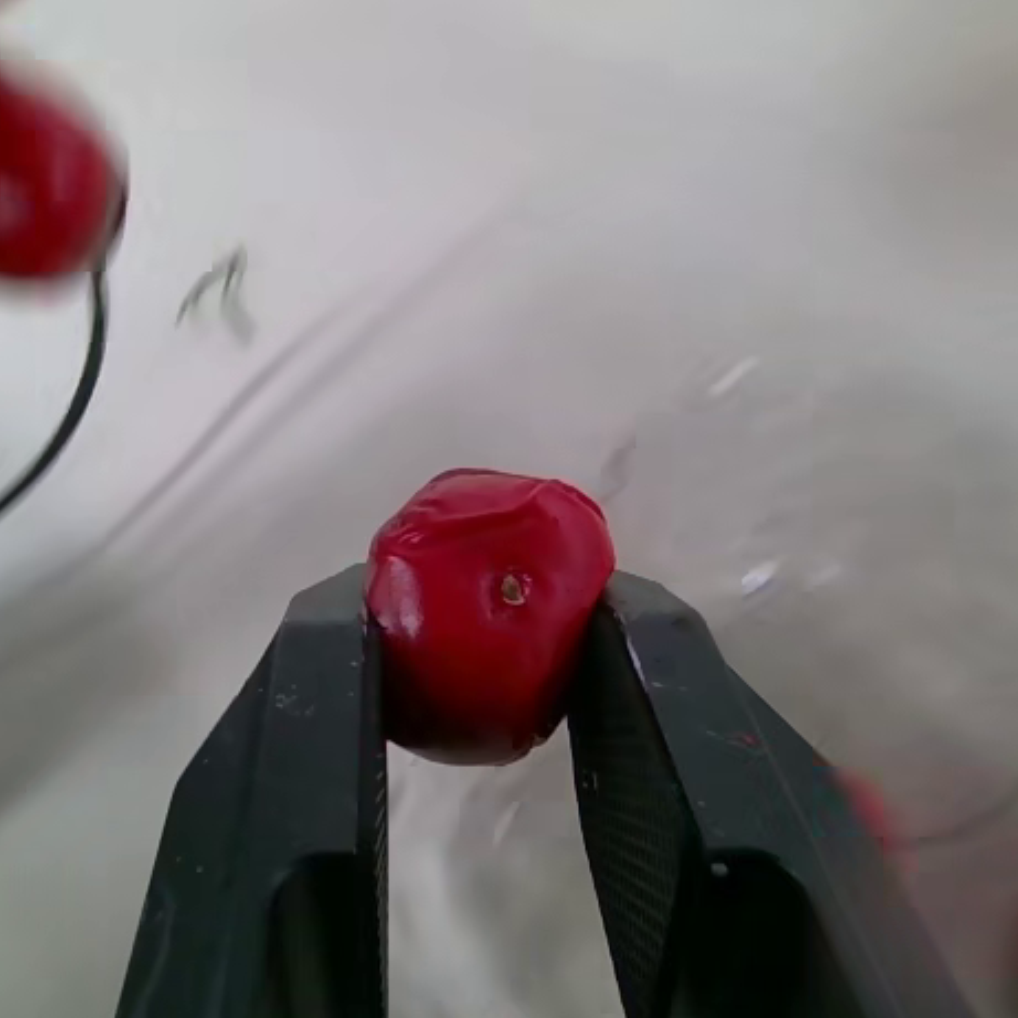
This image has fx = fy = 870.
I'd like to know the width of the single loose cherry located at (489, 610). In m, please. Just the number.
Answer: 0.020
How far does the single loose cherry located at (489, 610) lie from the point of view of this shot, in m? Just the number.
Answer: 0.077
